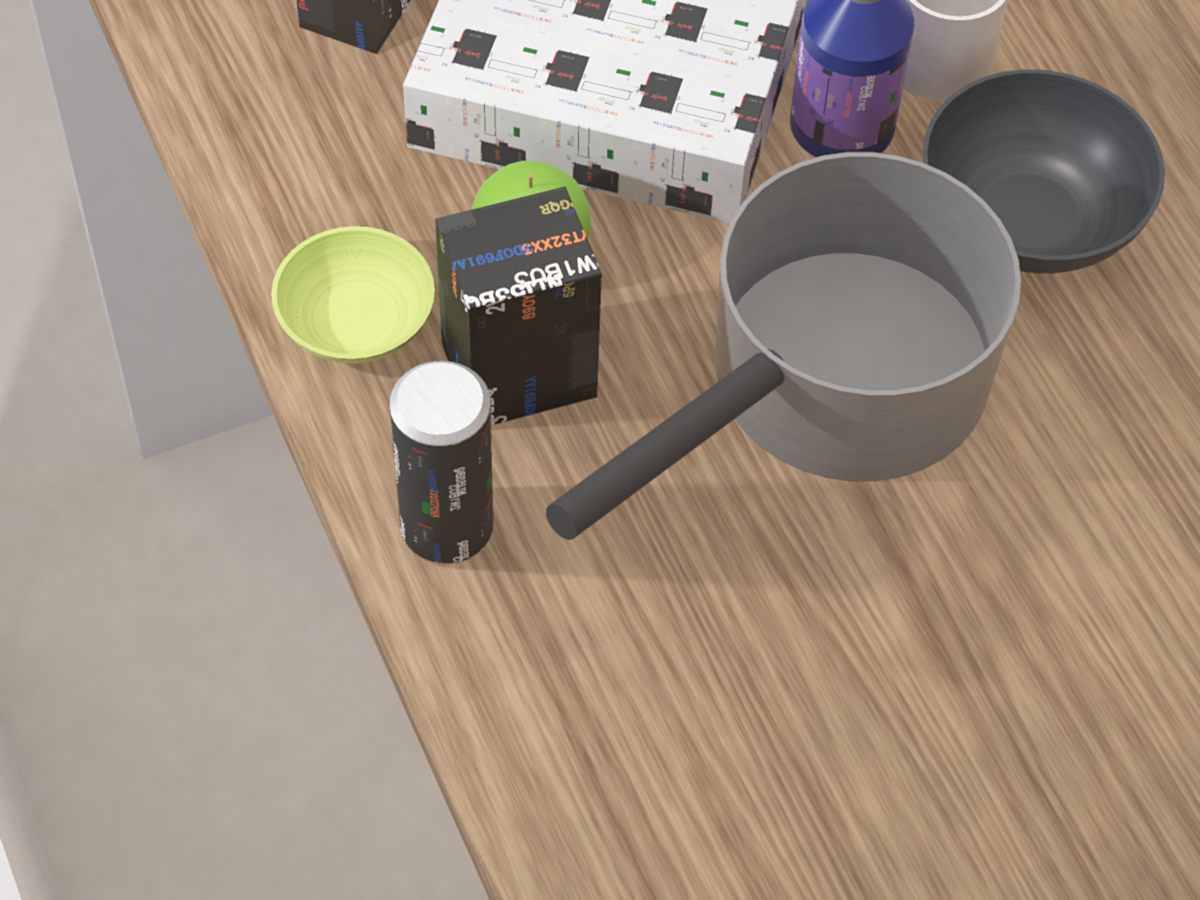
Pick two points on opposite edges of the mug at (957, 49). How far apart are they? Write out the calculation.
Physical span ≈ 5.5 cm
Edge pixels: (910, 48), (995, 51)
Span in pixels = √((995 − 910)² + (51 − 48)²) = 85 px
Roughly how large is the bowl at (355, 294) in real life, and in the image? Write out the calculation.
Physical span ≈ 9.5 cm
Edge pixels: (272, 294), (433, 294)
Span in pixels = 433 − 272 = 161 px
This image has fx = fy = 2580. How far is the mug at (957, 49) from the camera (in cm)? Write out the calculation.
Depth = focal length × physical span / span in pixels = 2580 × 5.5 / 85 = 166.9 cm
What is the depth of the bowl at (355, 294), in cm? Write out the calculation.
Depth = focal length × physical span / span in pixels = 2580 × 9.5 / 161 = 152.2 cm
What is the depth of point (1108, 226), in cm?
158.2
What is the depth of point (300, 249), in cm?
153.8
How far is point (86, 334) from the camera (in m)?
2.631
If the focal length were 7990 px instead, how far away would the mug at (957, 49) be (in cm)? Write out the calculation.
Depth = focal length × physical span / span in pixels = 7990 × 5.5 / 85 = 517.0 cm
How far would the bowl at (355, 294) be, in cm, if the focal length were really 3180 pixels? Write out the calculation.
Depth = focal length × physical span / span in pixels = 3180 × 9.5 / 161 = 187.6 cm
